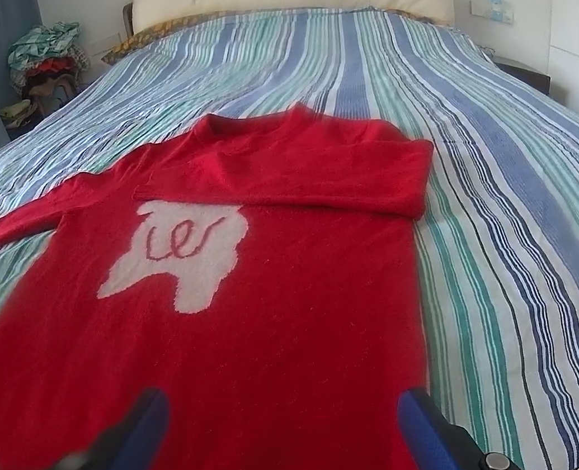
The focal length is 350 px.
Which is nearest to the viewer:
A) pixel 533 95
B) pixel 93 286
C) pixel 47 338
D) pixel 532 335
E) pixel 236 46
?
pixel 532 335

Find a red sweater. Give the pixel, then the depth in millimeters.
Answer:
(220, 351), 185 millimeters

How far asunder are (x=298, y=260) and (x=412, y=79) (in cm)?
72.3

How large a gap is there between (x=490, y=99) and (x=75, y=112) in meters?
1.32

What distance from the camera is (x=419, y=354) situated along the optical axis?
17.3 cm

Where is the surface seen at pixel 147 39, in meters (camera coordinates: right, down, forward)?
(-0.722, -1.076, 1.513)

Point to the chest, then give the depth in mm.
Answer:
[304, 288], 220 mm

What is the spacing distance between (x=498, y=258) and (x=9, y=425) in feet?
1.22

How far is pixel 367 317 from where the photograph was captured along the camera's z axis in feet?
0.64

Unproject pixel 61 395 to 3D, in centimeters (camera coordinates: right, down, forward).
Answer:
(-14.4, 9.3, 16.4)

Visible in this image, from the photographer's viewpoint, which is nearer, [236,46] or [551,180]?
[551,180]

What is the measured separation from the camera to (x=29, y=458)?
125mm

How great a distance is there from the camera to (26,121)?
5.282 ft

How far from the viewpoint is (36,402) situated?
0.16 metres

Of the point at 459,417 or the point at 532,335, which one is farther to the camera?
the point at 532,335

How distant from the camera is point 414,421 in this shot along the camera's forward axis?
9.0 cm

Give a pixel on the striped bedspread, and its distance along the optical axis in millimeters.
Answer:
[556,250], 238 millimeters

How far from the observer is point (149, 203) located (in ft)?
1.12

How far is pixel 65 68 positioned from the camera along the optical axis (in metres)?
1.71

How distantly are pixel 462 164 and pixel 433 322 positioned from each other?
9.64 inches
